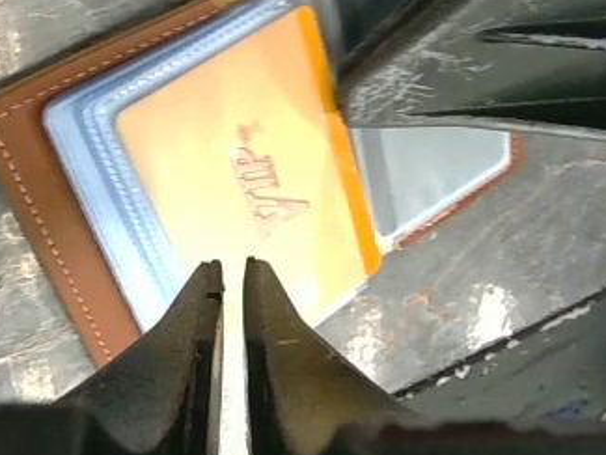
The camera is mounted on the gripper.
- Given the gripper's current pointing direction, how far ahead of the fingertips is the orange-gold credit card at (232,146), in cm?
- 4 cm
